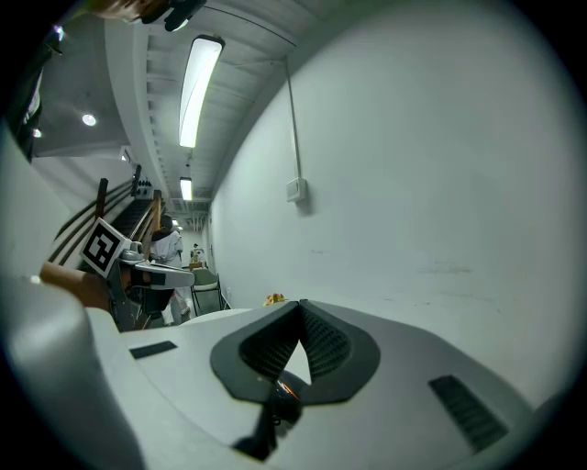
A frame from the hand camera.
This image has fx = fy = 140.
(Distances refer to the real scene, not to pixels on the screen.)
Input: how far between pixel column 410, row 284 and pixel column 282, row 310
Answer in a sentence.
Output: Pixel column 410, row 284 and pixel column 282, row 310 sit about 36.3 centimeters from each other.
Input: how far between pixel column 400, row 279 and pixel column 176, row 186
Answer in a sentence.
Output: Pixel column 400, row 279 and pixel column 176, row 186 sit about 398.2 centimeters from each other.
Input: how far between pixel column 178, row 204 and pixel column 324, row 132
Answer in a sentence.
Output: Pixel column 178, row 204 and pixel column 324, row 132 sit about 428.3 centimeters from each other.
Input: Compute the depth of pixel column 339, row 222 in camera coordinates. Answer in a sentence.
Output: Pixel column 339, row 222 has a depth from the camera of 45.1 centimeters.
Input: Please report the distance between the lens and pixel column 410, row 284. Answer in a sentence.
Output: From where the picture was taken, pixel column 410, row 284 is about 28.1 centimeters away.
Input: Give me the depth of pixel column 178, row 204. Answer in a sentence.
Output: Pixel column 178, row 204 appears at a camera distance of 311.9 centimeters.
